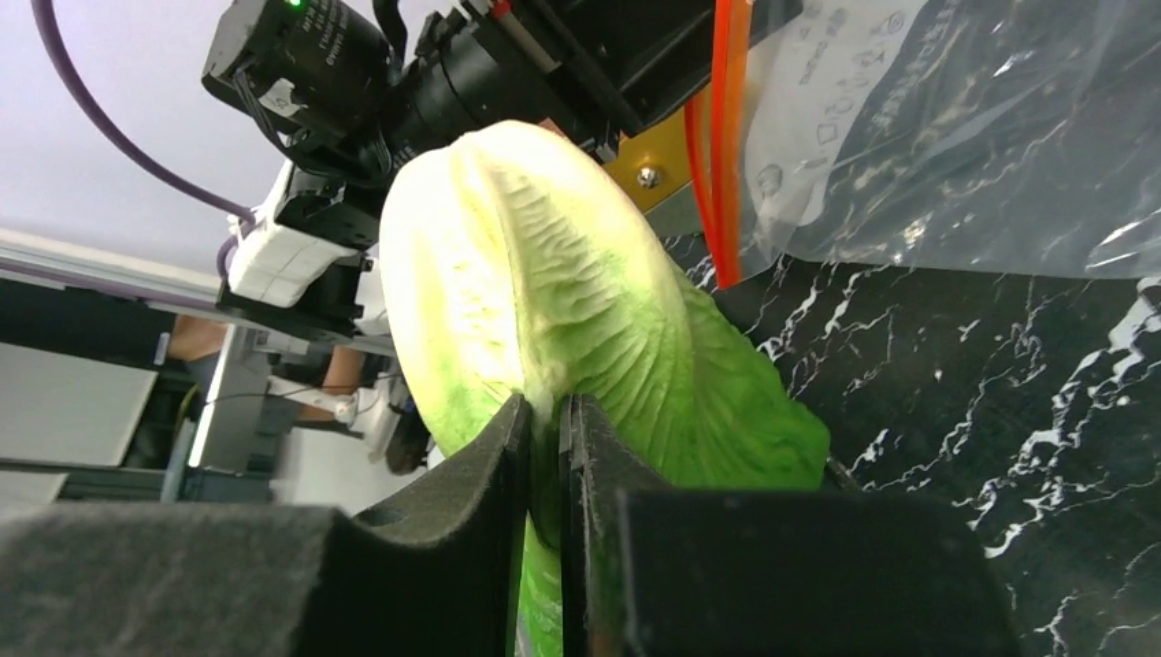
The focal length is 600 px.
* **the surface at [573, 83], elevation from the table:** 12.2 inches.
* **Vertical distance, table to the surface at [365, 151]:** 14.7 inches.
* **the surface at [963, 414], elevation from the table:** 0.0 inches.
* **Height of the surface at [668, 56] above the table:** 11.0 inches.
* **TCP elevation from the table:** 13.2 inches.
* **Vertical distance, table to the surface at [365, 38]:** 15.3 inches.
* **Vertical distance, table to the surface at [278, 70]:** 16.4 inches.
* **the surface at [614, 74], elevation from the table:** 11.7 inches.
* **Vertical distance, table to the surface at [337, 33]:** 15.7 inches.
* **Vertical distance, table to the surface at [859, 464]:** 0.0 inches.
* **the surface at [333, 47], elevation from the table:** 15.7 inches.
